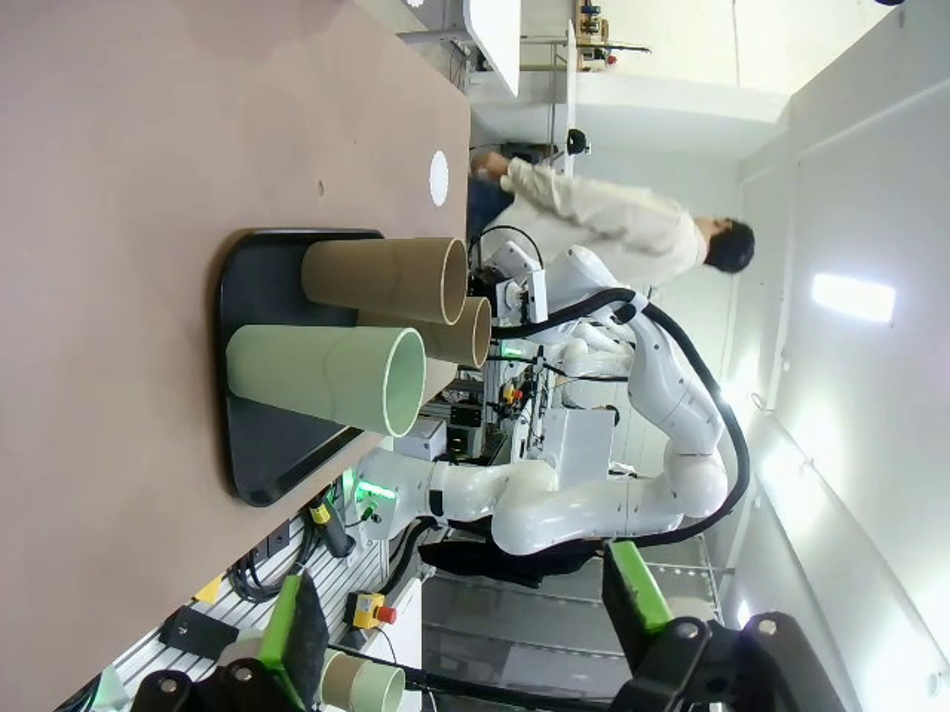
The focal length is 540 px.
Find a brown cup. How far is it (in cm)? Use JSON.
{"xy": [401, 278], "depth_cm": 48.1}
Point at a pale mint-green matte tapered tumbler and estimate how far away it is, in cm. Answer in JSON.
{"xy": [358, 377], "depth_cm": 37.8}
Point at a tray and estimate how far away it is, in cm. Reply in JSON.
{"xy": [275, 445], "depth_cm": 52.0}
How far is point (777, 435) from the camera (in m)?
3.424
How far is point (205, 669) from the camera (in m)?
0.612
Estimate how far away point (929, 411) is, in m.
1.792
